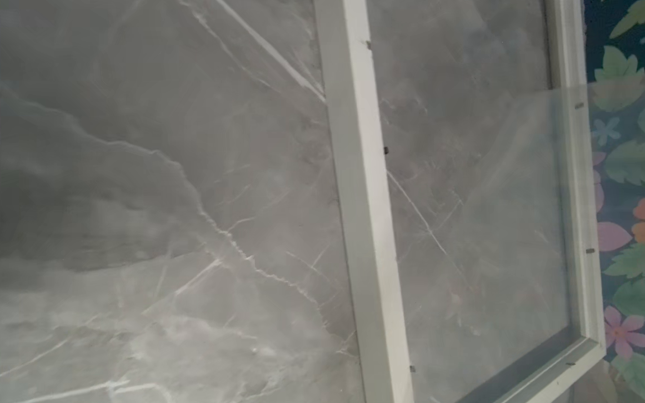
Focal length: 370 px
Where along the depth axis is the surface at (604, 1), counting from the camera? 23.8 in
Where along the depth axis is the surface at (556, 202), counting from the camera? 18.7 in
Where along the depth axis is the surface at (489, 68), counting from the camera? 15.7 in
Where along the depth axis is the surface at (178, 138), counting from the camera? 7.3 in
